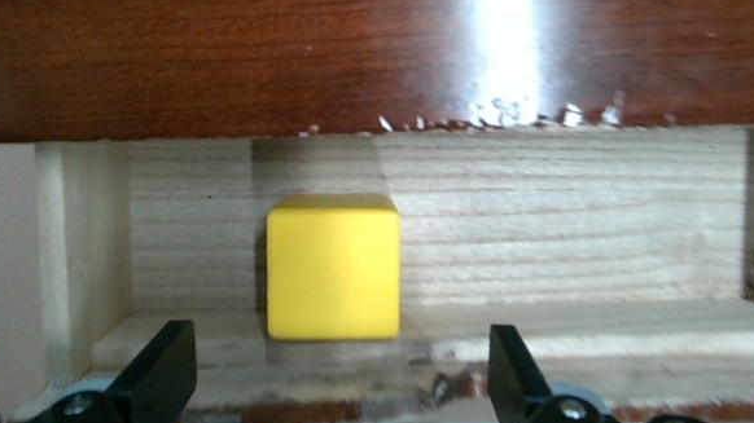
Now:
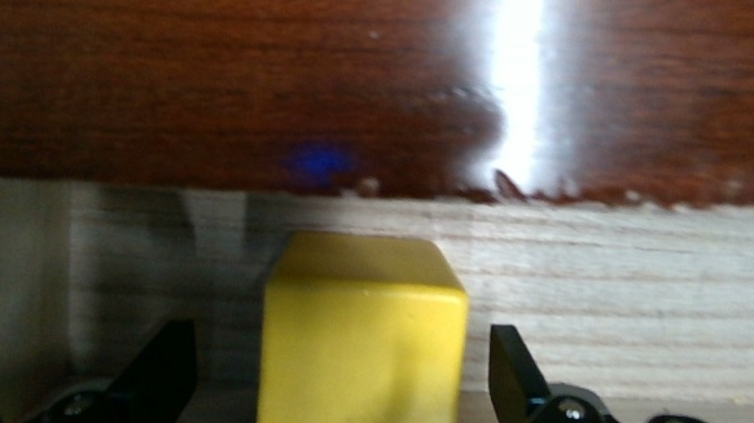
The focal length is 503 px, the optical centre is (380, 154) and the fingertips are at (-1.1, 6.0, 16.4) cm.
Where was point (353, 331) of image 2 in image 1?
[326, 241]
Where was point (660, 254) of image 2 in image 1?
[556, 192]
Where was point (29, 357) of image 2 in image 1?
[111, 291]
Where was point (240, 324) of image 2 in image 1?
[253, 266]
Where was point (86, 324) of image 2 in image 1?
[144, 274]
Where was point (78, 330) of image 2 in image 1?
[139, 279]
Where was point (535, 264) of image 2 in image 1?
[464, 207]
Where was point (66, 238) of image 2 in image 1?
[128, 212]
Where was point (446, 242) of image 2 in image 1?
[397, 195]
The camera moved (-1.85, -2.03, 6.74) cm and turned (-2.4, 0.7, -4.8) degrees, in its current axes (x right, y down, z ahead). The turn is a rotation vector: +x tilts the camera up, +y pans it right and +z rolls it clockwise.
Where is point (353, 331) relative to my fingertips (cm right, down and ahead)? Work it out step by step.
Same point in image 1: (326, 241)
Lens distortion: small
Without the rotation = (326, 241) rotated by (2.4, -0.7, 4.8) degrees = (314, 215)
Disparity in y = 215 − 331 = -116 px
Pixels from centre = 215 − 154 = 61 px
Depth = (focal length × move down − pixels from centre × move ahead) / disparity = (503 × (-2.03) − 61 × 6.74) / (-116) = (-1021.09 − 411.14) / (-116) = -1432.23 / (-116) = 12.3 cm
Right of the camera = (x − centre x) × depth / focal length = (353 − 380) × 12.3 / 503 = -0.7 cm
Down from the camera = (y − centre y) × depth / focal length = (331 − 154) × 12.3 / 503 = 4.3 cm
Offset = (right, down, depth) − fingertips = (-0.7, 4.3, 12.3) − (-1.1, 6.0, 16.4) = (0.4, -1.7, -4.1) cm
Is that point where the fingertips would close? no
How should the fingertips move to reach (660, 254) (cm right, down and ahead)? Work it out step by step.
Same point in image 1: (556, 192)
Lens distortion: small
Without the rotation = (556, 192) rotated by (2.4, -0.7, 4.8) degrees = (546, 185)
Disparity in x = 546 − 660 = -114 px
Pixels from centre = 546 − 380 = 166 px
Depth = (focal length × move right − pixels from centre × move ahead) / disparity = (503 × (-1.85) − 166 × 6.74) / (-114) = (-930.55 − 1118.84) / (-114) = -2049.39 / (-114) = 18.0 cm
Right of the camera = (x − centre x) × depth / focal length = (660 − 380) × 18.0 / 503 = 10.0 cm
Down from the camera = (y − centre y) × depth / focal length = (254 − 154) × 18.0 / 503 = 3.6 cm
Offset = (right, down, depth) − fingertips = (10.0, 3.6, 18.0) − (-1.1, 6.0, 16.4) = (11.1, -2.4, 1.6) cm
Is that point where the fingertips would close? no
